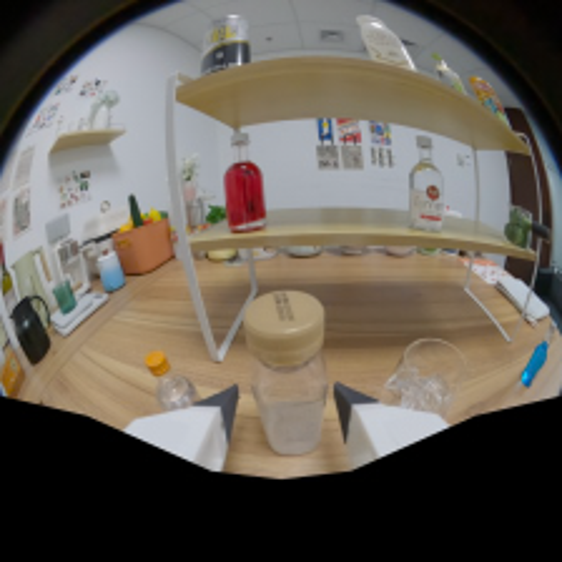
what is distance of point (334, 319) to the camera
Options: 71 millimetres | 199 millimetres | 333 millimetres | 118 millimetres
333 millimetres
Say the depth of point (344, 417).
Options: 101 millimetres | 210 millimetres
101 millimetres
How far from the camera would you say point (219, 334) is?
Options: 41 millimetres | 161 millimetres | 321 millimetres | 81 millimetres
321 millimetres
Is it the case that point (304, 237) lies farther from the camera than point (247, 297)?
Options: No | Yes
No
